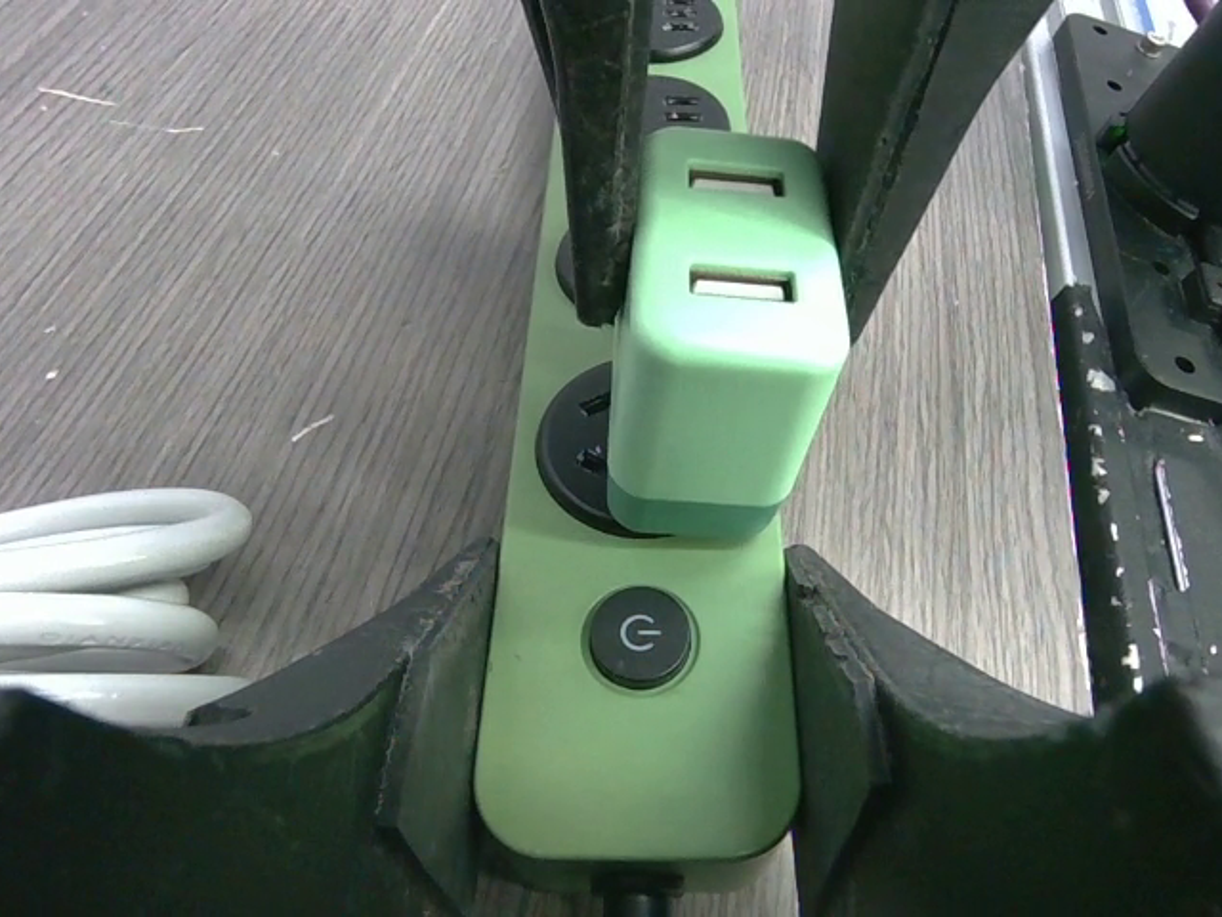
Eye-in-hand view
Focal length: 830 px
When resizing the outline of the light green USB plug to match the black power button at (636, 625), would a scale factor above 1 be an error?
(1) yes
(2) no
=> 1
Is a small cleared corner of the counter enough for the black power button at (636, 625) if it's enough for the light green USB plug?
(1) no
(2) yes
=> 2
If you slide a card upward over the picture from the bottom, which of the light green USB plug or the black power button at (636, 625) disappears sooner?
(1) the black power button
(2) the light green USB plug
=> 1
